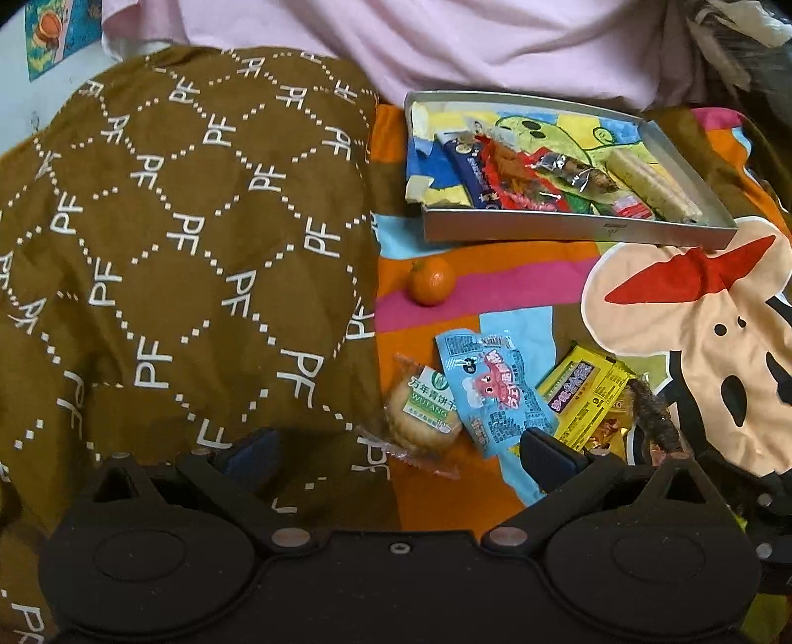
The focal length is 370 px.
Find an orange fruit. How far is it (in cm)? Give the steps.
Location: (432, 281)
Edge pixels: (405, 285), (456, 277)
Apparent size = √((456 - 405)² + (285 - 277)²) = 52 px
True size ≈ 3.7 cm
Distance from the camera = focal length · true size / apparent size = 370 · 3.7 / 52 = 26.3 cm
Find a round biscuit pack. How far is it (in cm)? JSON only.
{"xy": [421, 416], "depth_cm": 21.3}
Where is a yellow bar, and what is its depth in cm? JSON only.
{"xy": [584, 392], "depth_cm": 23.2}
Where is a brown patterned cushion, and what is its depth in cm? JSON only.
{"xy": [173, 223], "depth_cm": 22.4}
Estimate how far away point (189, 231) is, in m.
0.229
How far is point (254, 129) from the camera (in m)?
0.259
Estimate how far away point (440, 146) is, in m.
0.369
